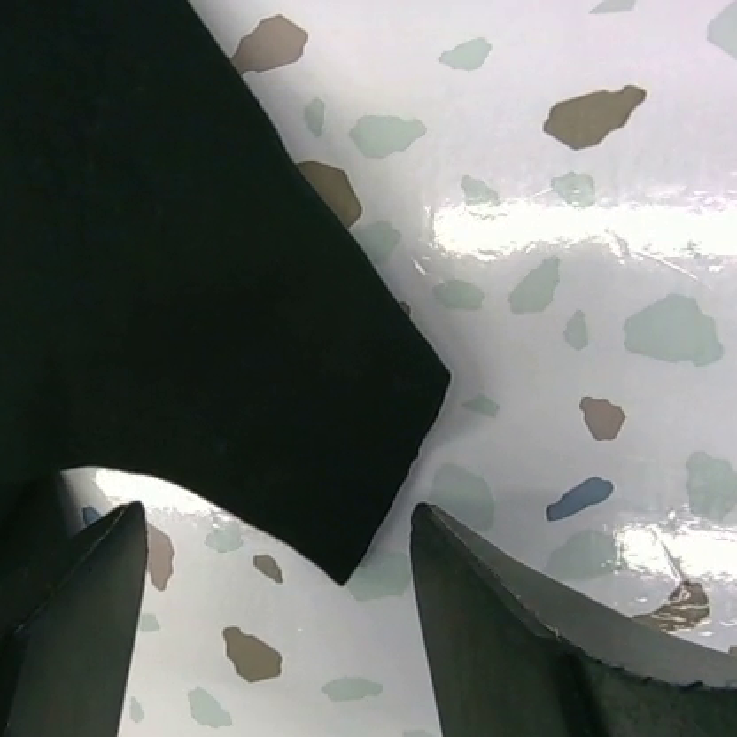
Q1. How much do the fingers need to go left or right to get in line with the black cloth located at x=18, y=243?
A: 2.6 in to the left B: 2.6 in to the right
A1. A: 2.6 in to the left

Q2. Report the distance the black cloth lies ahead of the fingertips along the gripper's heading.
A: 5.4 in B: 2.7 in
A2. B: 2.7 in

